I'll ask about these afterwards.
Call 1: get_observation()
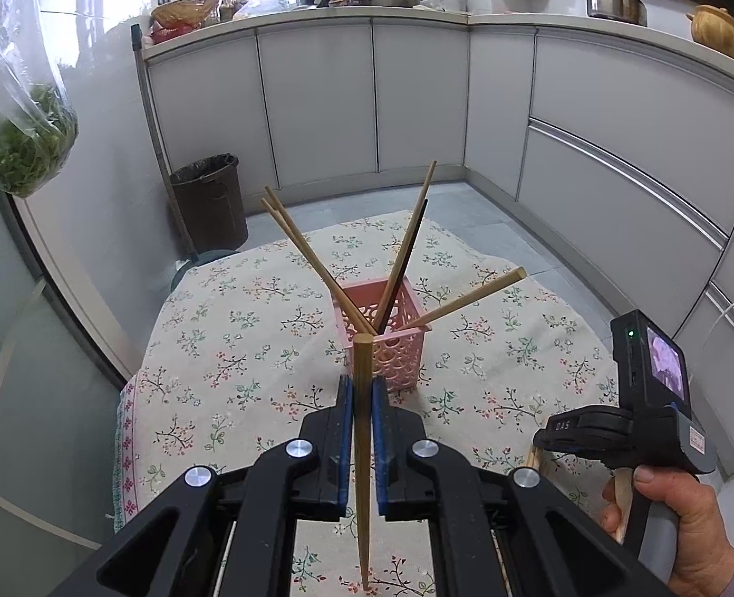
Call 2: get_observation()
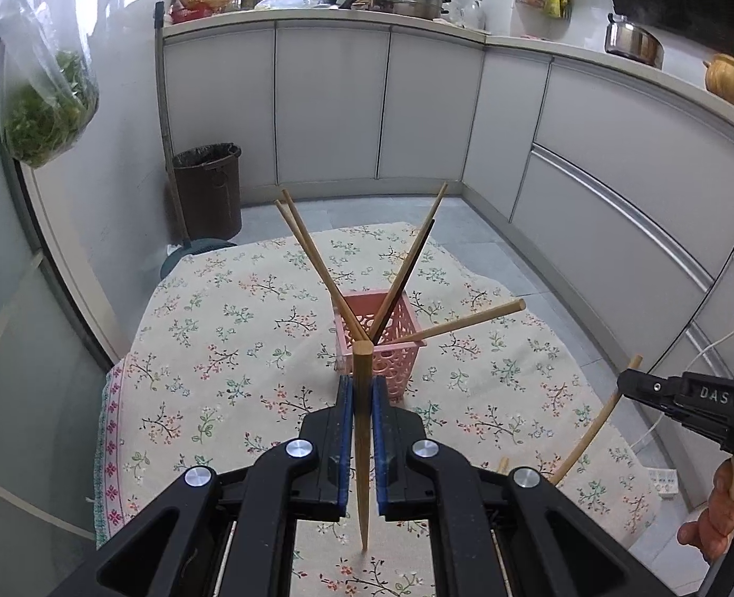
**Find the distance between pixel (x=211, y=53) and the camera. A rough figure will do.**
0.77 meters

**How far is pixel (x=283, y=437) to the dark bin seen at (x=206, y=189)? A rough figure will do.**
0.85 meters

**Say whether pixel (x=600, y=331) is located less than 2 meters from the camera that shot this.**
yes

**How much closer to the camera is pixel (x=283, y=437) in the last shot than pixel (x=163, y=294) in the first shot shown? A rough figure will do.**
0.53 meters

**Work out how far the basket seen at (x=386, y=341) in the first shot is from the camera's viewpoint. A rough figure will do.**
0.27 meters

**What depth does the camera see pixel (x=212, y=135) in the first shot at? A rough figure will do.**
0.98 meters

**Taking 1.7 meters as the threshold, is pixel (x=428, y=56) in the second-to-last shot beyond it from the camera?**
no

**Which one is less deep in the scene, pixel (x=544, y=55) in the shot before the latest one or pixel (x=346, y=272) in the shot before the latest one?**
pixel (x=346, y=272) in the shot before the latest one

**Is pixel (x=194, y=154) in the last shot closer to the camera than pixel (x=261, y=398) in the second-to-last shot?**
no

